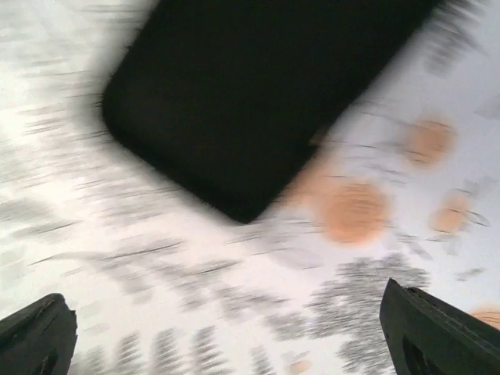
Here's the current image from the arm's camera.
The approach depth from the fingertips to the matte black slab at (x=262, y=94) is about 5 cm.
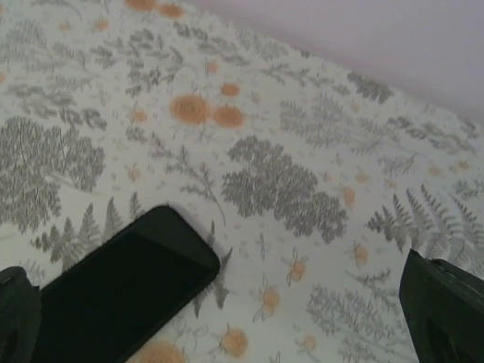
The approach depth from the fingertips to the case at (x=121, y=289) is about 14 cm.
